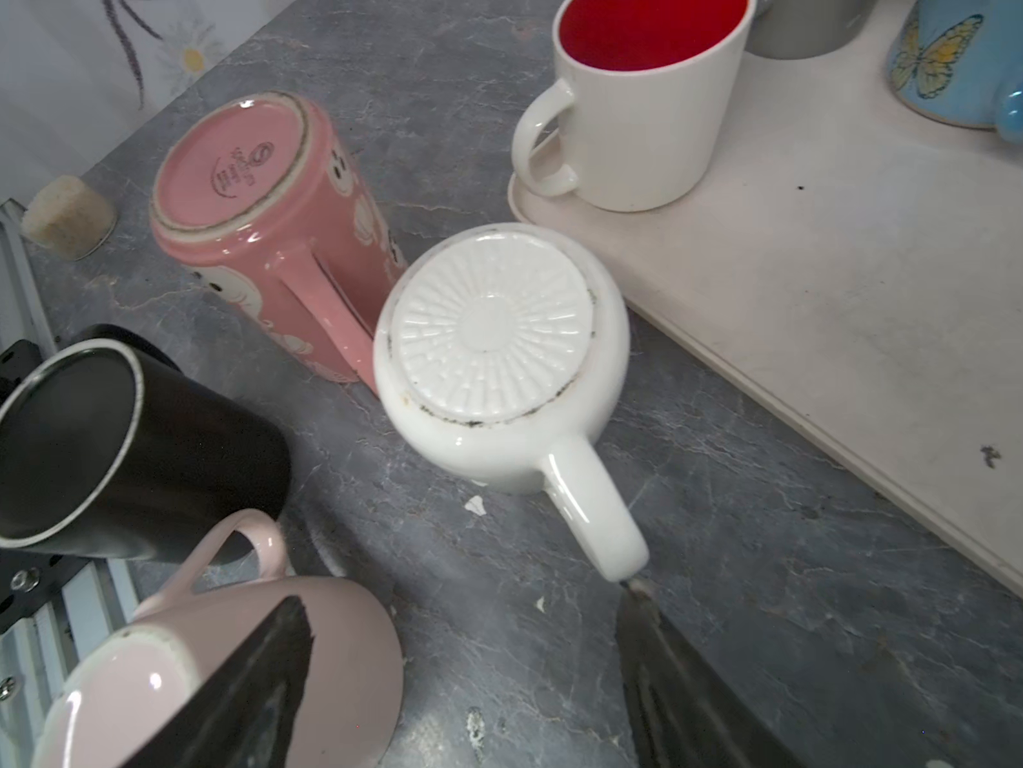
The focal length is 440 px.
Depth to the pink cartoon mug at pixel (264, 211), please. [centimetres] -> Roughly 16.1 centimetres from the viewpoint.
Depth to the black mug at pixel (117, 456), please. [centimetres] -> Roughly 16.1 centimetres from the viewpoint.
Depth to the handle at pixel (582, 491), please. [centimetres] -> Roughly 13.1 centimetres from the viewpoint.
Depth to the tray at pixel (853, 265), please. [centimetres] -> Roughly 21.2 centimetres from the viewpoint.
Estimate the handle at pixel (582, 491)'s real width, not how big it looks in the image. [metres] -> About 0.017 metres.
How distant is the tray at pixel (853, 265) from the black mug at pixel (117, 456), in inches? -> Estimated: 13.0 inches.
